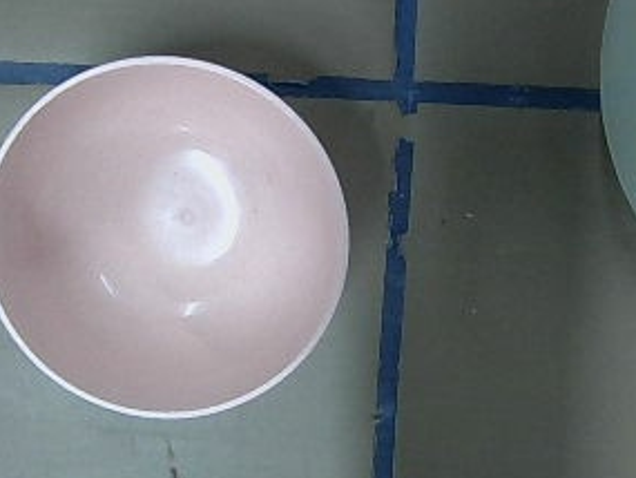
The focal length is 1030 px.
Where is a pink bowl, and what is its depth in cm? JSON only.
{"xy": [166, 211], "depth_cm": 47.5}
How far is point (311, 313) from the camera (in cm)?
43.6
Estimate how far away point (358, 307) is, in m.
0.494
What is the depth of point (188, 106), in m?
0.443
